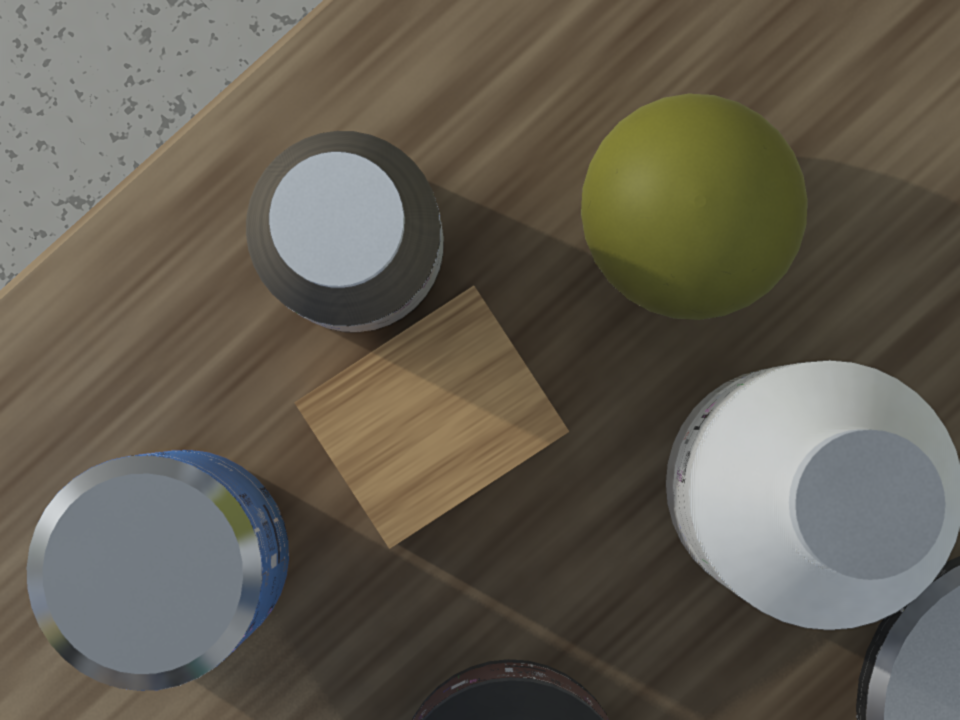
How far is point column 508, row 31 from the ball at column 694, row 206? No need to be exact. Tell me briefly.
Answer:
Estimated: 0.09 m.
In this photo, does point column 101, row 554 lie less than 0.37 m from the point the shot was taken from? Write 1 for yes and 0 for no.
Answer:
0
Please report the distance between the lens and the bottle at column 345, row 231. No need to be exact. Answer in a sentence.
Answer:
That's 0.89 m.
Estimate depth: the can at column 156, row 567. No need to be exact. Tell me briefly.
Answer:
Roughly 0.89 m.
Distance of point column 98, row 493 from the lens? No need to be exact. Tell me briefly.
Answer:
Roughly 0.89 m.
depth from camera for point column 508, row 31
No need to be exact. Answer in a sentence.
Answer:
It's about 1.02 m away.
